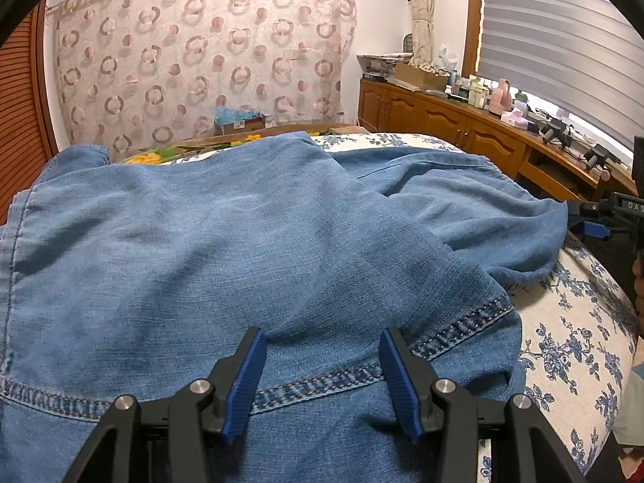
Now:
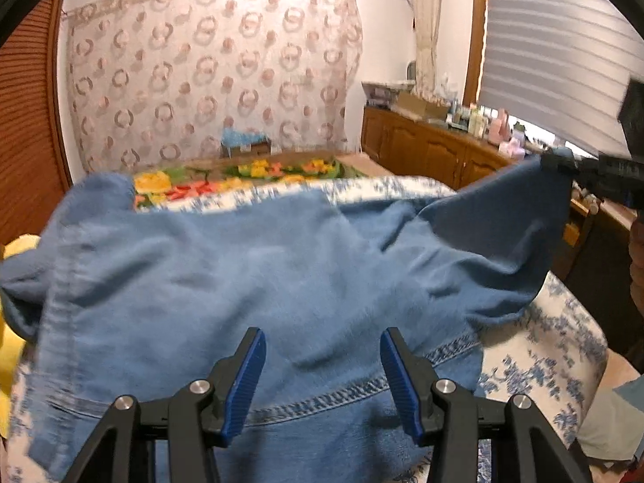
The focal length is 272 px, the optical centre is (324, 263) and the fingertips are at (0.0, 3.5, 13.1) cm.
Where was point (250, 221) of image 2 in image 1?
[221, 169]
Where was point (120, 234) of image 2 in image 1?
[72, 192]
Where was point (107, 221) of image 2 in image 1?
[61, 182]
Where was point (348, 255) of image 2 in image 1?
[335, 197]
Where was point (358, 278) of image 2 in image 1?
[347, 223]
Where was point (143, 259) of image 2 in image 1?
[92, 216]
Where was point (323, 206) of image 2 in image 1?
[307, 146]
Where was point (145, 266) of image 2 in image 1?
[94, 223]
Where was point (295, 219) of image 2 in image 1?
[273, 162]
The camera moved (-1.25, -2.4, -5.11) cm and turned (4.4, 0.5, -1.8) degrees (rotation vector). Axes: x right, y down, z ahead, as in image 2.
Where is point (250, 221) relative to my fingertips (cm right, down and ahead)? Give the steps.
Same point in image 1: (221, 169)
Lens distortion: too large to triangulate
Estimated depth ≈ 26.1 cm
Right of the camera ≈ -7.3 cm
Down from the camera ≈ -4.1 cm
From the fingertips = (right, down, depth) - fingertips = (-7.3, -4.1, 26.1) - (0.0, 3.5, 13.1) = (-7.3, -7.6, 13.0) cm
Between the fingers? no
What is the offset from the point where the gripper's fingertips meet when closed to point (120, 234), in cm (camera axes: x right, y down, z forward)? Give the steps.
Same point in image 1: (72, 192)
Lens distortion: too large to triangulate
Estimated depth ≈ 18.5 cm
Right of the camera ≈ -17.7 cm
Down from the camera ≈ -2.5 cm
From the fingertips = (right, down, depth) - fingertips = (-17.7, -2.5, 18.5) - (0.0, 3.5, 13.1) = (-17.7, -6.0, 5.4) cm
Between the fingers? no
